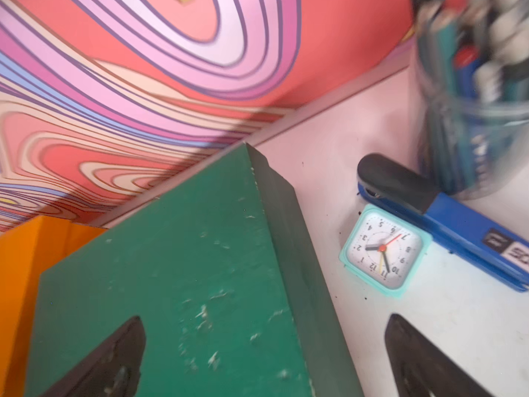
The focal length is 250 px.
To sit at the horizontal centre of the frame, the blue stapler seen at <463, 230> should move left.
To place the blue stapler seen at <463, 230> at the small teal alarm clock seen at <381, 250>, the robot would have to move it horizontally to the left in the image.
